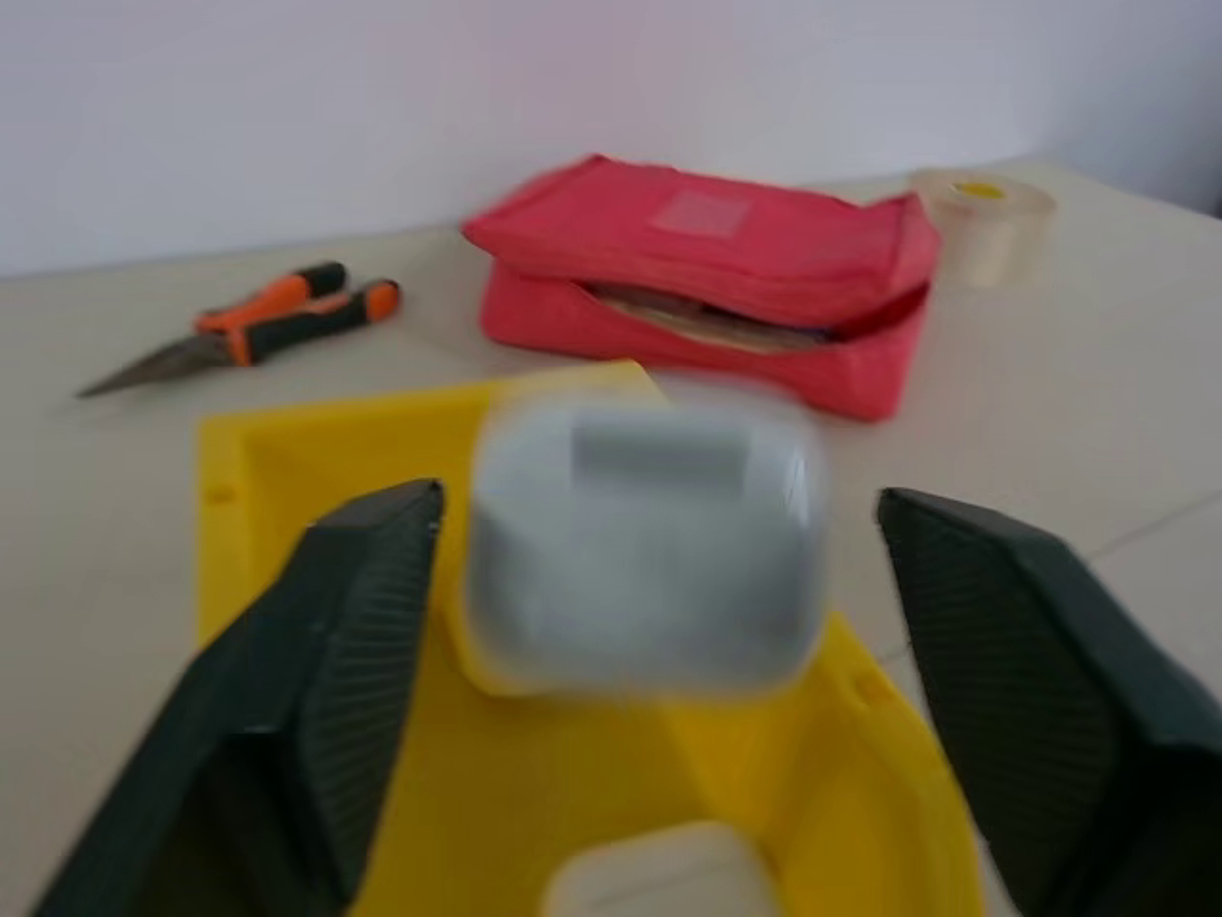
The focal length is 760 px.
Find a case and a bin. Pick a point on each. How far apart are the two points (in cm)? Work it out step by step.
Case: pixel (640, 533), depth ≈ 9.3 cm
Bin: pixel (249, 495), depth ≈ 20.2 cm
Difference across the image ≈ 10.1 cm
Depth difference = 20.2 - 9.3 = 10.9 cm
Straight-line distance = √(difference across the image² + depth difference²) = √(10.1² + 10.9²) = 14.9 cm
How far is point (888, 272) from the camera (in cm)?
34.1
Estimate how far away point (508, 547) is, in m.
0.095
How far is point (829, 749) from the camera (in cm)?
14.9
